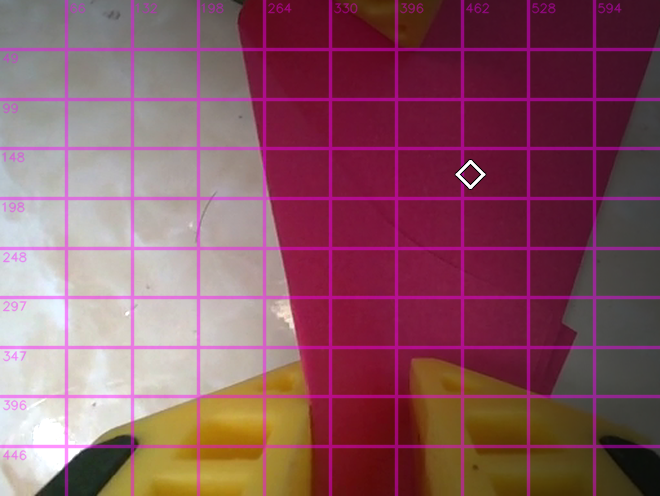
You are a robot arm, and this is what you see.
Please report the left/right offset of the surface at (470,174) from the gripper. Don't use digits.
Twenty-four millimetres right

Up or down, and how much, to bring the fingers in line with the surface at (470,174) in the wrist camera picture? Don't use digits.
Twenty-five millimetres up

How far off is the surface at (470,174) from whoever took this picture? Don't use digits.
One hundred eighteen millimetres

